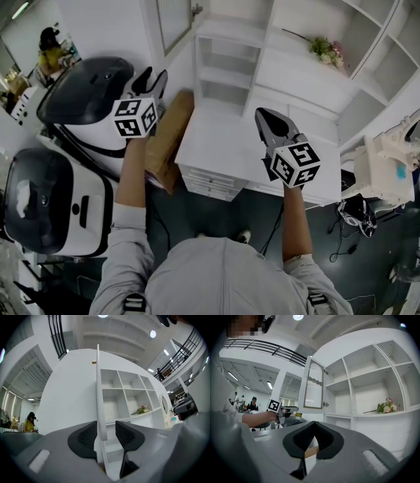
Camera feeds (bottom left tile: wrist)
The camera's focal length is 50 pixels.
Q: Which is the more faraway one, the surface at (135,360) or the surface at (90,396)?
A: the surface at (135,360)
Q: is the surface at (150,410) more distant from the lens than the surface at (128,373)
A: no
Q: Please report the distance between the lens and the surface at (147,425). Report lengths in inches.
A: approximately 26 in
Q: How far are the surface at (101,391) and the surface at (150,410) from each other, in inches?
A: approximately 30 in
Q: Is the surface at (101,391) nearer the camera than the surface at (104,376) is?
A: yes
